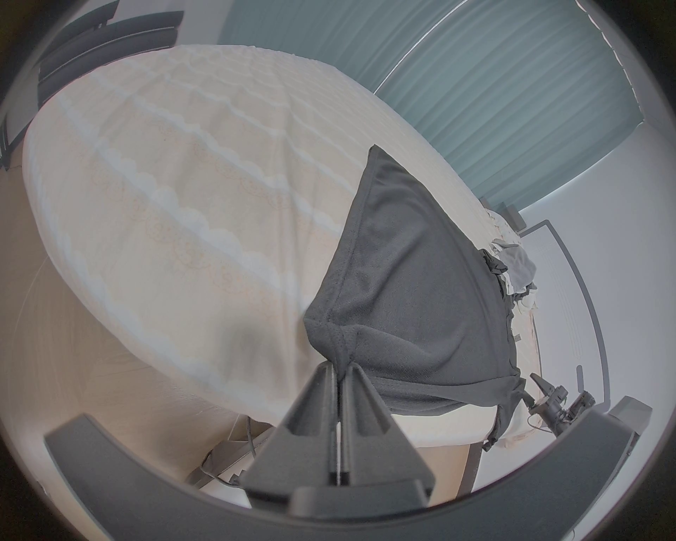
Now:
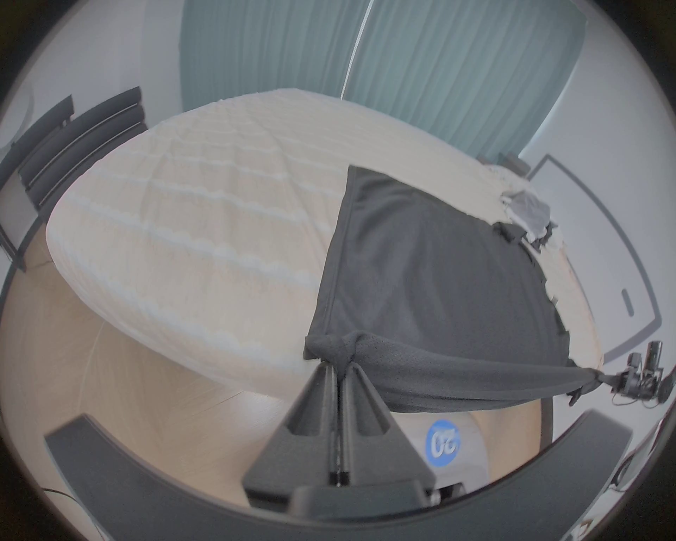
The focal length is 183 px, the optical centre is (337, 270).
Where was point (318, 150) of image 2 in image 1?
[330, 125]
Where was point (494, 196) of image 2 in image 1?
[487, 239]
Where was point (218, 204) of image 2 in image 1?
[187, 139]
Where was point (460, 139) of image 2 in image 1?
[470, 176]
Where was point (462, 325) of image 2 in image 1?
[429, 372]
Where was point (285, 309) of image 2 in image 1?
[212, 300]
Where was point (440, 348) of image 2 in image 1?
[399, 396]
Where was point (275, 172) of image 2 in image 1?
[272, 127]
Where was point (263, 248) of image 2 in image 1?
[213, 208]
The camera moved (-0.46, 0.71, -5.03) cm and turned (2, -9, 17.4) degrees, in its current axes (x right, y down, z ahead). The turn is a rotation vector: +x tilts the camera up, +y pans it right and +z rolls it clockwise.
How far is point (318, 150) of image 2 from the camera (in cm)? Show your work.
In image 1: (330, 125)
Lens distortion: too large to triangulate
Estimated depth ≈ 33.7 cm
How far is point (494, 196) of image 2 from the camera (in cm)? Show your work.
In image 1: (487, 239)
Lens distortion: too large to triangulate
Estimated depth ≈ 60.7 cm
